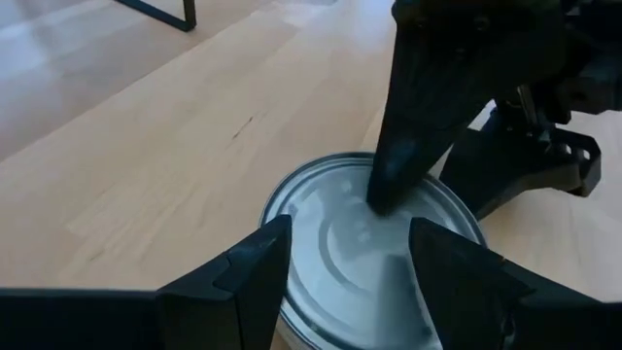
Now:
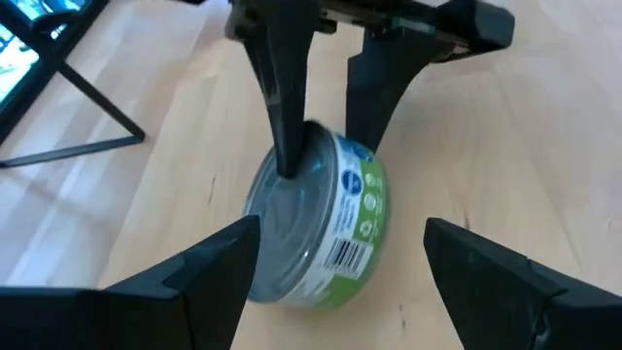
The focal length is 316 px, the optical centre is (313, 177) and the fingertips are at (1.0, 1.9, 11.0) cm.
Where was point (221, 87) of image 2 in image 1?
[299, 41]
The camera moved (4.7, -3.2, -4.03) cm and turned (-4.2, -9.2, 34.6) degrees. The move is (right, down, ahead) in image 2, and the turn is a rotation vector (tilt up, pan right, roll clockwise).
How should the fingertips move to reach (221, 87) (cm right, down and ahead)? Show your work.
In image 1: (299, 41)
Lens distortion: small
Without the rotation = (299, 41) rotated by (4.2, 9.2, -34.6) degrees = (264, 34)
Disparity in y = 34 - 87 = -53 px
Pixels from centre = 34 - 177 = -143 px
Depth = (focal length · move down - pixels from centre · move ahead) / disparity = (316 · (-3.2) - (-143) · (-4.03)) / (-53) = (-1011.2 - 576.29) / (-53) = -1587.49 / (-53) = 30.0 cm
Right of the camera ≈ -8.9 cm
Down from the camera ≈ -8.7 cm
Offset = (right, down, depth) - fingertips = (-8.9, -8.7, 30.0) - (1.0, 1.9, 11.0) = (-9.9, -10.6, 19.0) cm
Is that point where the fingertips would close? no
